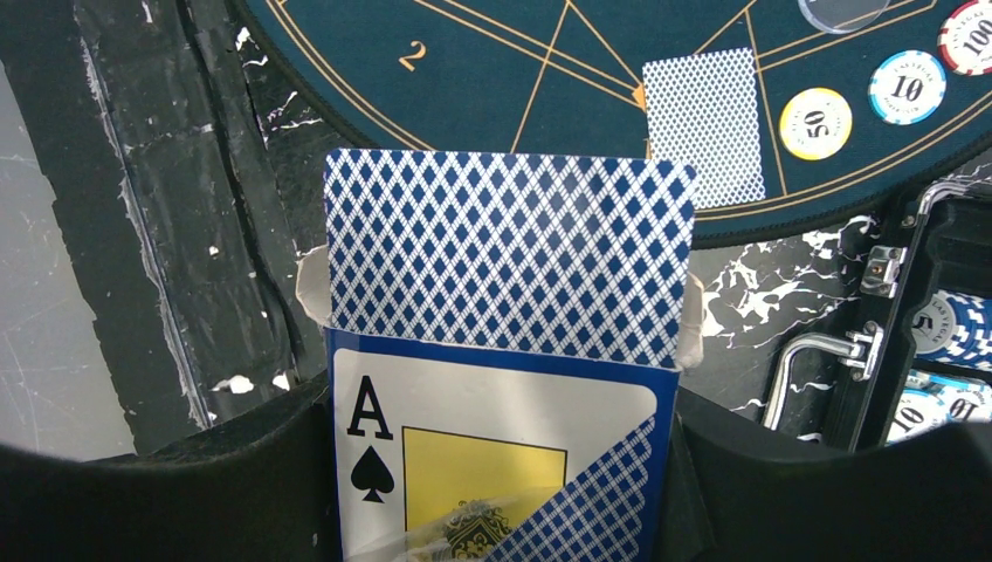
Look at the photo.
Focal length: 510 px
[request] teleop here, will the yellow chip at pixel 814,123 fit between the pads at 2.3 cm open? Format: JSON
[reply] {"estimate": false}
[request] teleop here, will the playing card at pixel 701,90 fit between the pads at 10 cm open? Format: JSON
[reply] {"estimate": true}
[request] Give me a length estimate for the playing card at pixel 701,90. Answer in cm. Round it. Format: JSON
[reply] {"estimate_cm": 9}
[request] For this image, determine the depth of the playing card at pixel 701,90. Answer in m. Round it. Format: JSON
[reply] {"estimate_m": 0.29}
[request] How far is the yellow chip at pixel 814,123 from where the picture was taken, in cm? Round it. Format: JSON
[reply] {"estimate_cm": 29}
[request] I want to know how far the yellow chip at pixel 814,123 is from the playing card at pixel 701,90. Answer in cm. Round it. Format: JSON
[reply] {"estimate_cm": 7}
